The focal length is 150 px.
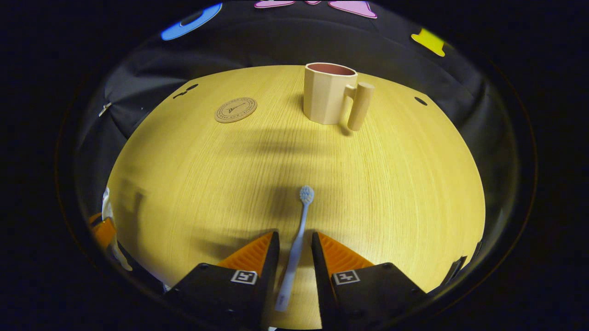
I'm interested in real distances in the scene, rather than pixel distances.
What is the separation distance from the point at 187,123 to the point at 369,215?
0.38 meters

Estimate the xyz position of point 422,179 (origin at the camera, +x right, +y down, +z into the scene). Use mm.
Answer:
(194, 17, 163)

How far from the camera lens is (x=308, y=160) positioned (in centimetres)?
18.6

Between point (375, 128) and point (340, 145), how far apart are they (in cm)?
8.6

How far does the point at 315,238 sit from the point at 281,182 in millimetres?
81

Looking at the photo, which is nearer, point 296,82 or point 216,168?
point 216,168

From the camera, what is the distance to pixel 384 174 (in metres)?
0.17

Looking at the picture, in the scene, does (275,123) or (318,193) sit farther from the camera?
(275,123)

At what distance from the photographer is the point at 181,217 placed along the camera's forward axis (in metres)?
0.14

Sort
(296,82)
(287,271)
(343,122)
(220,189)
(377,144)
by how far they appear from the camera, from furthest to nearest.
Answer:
(296,82)
(343,122)
(377,144)
(220,189)
(287,271)

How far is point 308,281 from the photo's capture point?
0.11 m

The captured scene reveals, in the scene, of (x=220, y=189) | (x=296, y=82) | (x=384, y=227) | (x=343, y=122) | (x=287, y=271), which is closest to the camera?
(x=287, y=271)

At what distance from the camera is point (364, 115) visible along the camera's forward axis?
162 mm

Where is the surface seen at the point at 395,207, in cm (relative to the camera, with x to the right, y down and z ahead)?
(12.5, 5.2, 14.7)

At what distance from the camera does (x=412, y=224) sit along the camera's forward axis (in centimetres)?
13.2

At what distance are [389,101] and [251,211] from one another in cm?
39.5

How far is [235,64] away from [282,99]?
0.42 metres

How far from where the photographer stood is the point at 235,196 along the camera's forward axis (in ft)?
0.53

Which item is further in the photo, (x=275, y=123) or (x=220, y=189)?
(x=275, y=123)

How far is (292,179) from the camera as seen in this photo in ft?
0.57

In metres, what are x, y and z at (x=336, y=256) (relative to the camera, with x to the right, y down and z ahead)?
(0.031, 0.075, 0.091)

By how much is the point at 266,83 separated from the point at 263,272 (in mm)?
419

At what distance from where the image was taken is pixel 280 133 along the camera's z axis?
21.3cm
